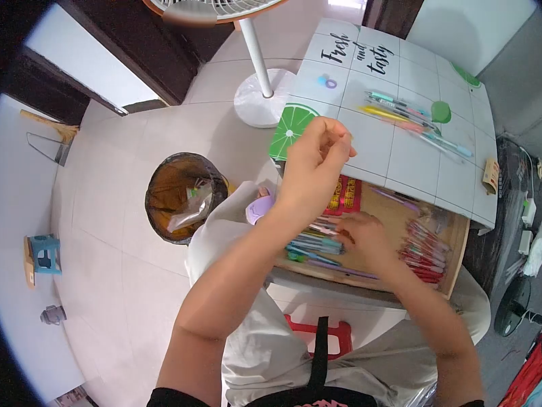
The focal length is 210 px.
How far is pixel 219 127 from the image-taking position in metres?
0.862

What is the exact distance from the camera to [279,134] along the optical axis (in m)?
0.320

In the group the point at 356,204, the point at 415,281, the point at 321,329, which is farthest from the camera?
the point at 321,329

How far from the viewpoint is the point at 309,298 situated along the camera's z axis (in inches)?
28.03

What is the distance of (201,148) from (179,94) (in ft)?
1.134

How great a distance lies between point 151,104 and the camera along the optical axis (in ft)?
2.990

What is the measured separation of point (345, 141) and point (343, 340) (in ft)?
2.183

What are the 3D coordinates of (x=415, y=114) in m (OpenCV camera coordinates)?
(0.245, -0.161, 0.274)

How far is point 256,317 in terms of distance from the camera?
296mm

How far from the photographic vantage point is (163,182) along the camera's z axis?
0.611 metres

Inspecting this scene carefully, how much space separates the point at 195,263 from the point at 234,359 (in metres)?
0.193

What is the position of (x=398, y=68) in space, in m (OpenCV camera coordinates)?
(0.254, -0.288, 0.304)

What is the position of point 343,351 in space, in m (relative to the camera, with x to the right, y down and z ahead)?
(0.212, 0.463, 0.502)

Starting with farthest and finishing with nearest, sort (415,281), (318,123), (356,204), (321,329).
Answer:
1. (321,329)
2. (356,204)
3. (415,281)
4. (318,123)

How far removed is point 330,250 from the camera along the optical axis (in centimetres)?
40.4

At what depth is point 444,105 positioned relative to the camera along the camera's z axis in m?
0.277

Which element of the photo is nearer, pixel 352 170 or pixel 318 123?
pixel 318 123

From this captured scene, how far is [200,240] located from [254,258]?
130 millimetres

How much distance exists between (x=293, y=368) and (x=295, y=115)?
48.2cm

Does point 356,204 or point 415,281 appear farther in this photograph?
point 356,204

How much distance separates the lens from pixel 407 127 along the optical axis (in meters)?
0.282

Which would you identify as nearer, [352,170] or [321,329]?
[352,170]

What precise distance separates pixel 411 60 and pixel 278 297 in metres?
1.015
